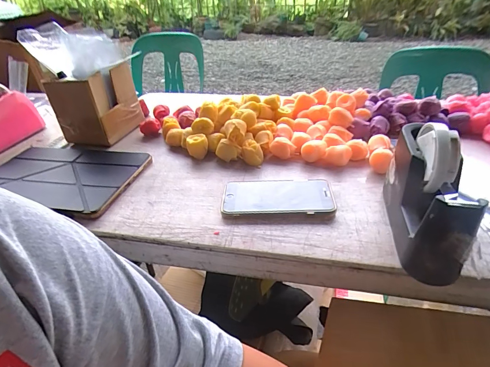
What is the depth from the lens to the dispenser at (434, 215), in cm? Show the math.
Opposite edges: (413, 122), (453, 283)
Real span parallel to the image plane ≈ 19.3 cm
Apparent span = √((453 − 413)² + (283 − 122)²) = 166 px
Focal length ≈ 320 px
Depth = focal length × real span ÷ apparent span = 320 × 19.3 ÷ 166 = 37.2 cm
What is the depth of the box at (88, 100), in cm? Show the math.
Opposite edges: (56, 119), (137, 96)
Real span parallel to the image plane ≈ 17.4 cm
Apparent span = √((137 − 56)² + (119 − 96)²) = 84 px
Depth = focal length × real span ÷ apparent span = 320 × 17.4 ÷ 84 = 66.3 cm
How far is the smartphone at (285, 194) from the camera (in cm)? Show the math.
Opposite edges: (222, 199), (334, 198)
Real span parallel to the image plane ≈ 16.3 cm
Apparent span = √((334 − 222)² + (199 − 198)²) = 112 px
Depth = focal length × real span ÷ apparent span = 320 × 16.3 ÷ 112 = 46.6 cm
